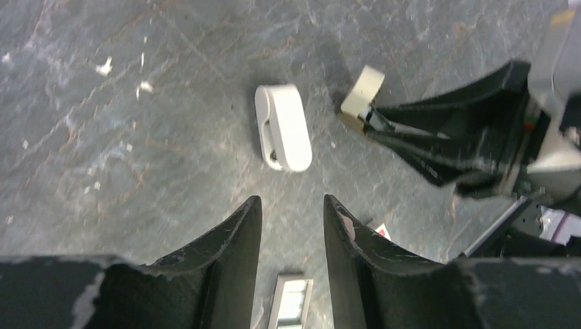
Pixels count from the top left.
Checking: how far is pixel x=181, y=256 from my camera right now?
~8 centimetres
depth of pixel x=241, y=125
~23 centimetres
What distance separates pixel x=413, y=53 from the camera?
~30 centimetres
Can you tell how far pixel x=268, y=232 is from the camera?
~25 centimetres
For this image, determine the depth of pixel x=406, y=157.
~26 centimetres
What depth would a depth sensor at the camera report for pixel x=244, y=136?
~23 centimetres
